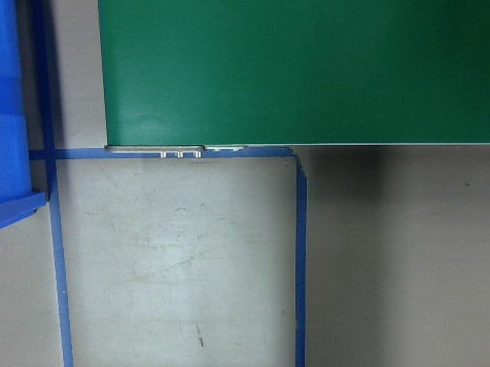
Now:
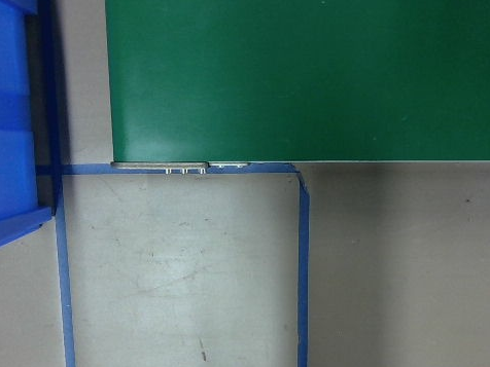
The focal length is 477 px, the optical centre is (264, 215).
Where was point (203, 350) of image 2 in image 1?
[200, 335]
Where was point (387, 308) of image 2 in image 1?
[385, 293]
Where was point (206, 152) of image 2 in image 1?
[202, 136]
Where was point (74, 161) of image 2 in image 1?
[68, 146]
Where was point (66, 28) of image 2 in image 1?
[57, 9]
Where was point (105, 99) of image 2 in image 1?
[98, 82]
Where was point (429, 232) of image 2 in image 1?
[428, 217]
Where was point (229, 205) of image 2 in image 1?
[225, 189]
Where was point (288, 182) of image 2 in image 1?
[285, 166]
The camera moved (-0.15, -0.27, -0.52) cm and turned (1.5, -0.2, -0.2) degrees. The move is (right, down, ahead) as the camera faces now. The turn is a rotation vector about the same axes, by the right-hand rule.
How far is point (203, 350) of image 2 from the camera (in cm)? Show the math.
In image 1: (200, 335)
Lens distortion: small
Without the rotation = (200, 335) rotated by (-1.5, 0.2, 0.2) degrees = (201, 348)
Shift in x = 201 - 203 = -2 px, too small to triangulate
Depth by eye ≈ 49.4 cm
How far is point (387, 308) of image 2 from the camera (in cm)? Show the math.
In image 1: (385, 293)
Lens distortion: small
Without the rotation = (385, 293) rotated by (-1.5, 0.2, 0.2) degrees = (387, 306)
Shift in y = 306 - 308 = -2 px, too small to triangulate
Depth by eye ≈ 48.7 cm
